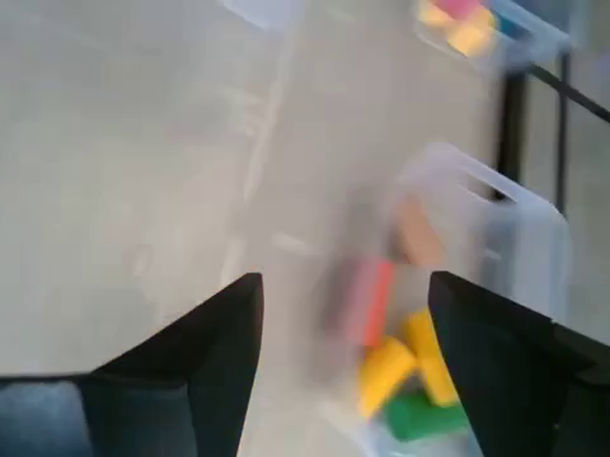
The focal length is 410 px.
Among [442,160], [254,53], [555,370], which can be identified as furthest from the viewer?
[254,53]

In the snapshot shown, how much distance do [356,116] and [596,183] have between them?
201.9 cm

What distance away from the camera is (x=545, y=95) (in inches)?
73.04

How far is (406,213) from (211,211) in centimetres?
14.2

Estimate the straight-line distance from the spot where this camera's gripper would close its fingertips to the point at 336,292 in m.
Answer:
0.205

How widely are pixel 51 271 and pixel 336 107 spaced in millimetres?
239

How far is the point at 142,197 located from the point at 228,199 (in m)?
0.056

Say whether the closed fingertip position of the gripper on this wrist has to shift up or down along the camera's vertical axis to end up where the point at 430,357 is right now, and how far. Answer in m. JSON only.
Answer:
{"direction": "down", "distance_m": 0.072}

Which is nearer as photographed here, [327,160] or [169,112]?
[169,112]

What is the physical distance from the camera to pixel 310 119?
332 millimetres

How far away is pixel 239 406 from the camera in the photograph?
3.35 inches

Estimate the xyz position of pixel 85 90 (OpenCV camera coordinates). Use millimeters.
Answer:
(-142, -90, 265)

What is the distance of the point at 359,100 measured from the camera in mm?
355

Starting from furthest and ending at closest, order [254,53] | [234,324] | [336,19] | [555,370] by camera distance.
[336,19] > [254,53] > [234,324] > [555,370]

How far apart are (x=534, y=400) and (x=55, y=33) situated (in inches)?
12.63

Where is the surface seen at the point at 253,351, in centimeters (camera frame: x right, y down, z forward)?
(-1.2, 2.8, 9.5)

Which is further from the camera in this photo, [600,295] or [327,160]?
[600,295]

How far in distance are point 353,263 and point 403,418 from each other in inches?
4.52

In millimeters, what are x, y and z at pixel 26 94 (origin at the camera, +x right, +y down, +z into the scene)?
(-172, -83, 251)

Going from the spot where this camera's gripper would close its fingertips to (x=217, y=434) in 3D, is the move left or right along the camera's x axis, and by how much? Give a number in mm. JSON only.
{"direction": "left", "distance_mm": 25}

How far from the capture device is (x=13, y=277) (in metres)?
0.230

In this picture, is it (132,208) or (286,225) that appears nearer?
(132,208)

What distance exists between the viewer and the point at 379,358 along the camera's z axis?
0.278 meters

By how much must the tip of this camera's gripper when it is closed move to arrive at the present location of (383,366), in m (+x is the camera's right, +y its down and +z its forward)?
(0.043, 0.073, 0.166)

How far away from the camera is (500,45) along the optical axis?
15.15 inches

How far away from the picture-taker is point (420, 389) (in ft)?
0.998

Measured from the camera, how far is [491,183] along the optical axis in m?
0.296
